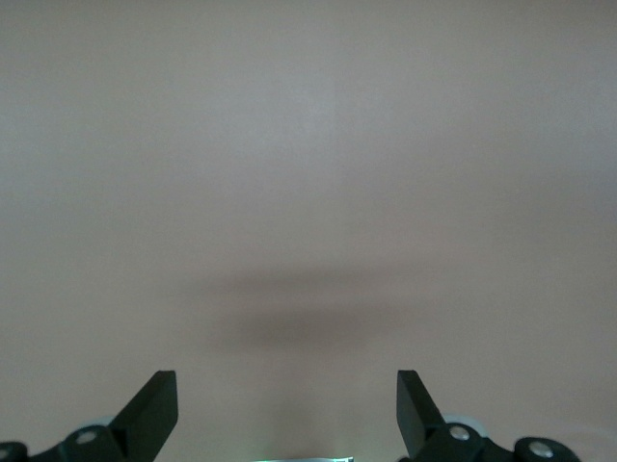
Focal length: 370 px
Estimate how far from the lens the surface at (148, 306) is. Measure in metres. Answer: About 0.635 metres from the camera.
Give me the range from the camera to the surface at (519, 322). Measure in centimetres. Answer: Looks like 64.8 centimetres.
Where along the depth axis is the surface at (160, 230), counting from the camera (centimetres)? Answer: 61.6 centimetres, roughly.
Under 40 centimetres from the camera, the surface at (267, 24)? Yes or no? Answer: No.
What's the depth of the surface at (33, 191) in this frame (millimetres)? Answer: It's roughly 604 millimetres from the lens.
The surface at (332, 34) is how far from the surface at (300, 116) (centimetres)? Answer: Roughly 13.4 centimetres in a straight line.
